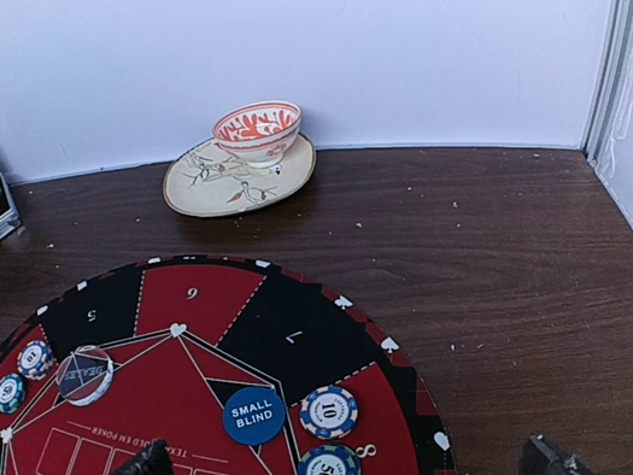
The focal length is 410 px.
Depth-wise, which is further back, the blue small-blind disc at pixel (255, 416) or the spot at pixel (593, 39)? spot at pixel (593, 39)
